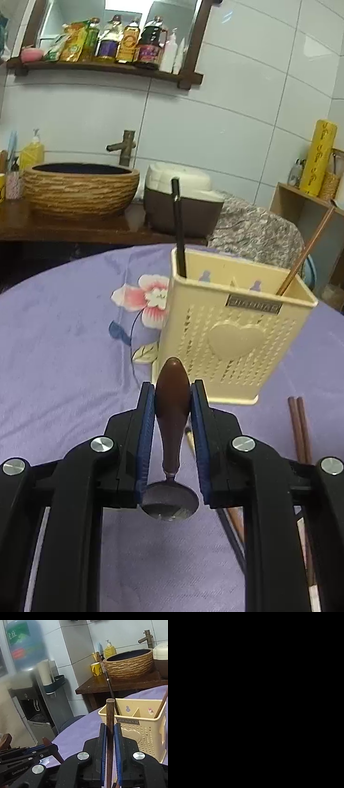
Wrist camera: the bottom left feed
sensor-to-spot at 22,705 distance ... 119 cm
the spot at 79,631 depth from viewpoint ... 116 cm
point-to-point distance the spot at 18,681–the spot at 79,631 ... 66 cm
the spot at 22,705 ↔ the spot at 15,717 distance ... 13 cm
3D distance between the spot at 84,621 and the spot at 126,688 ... 80 cm
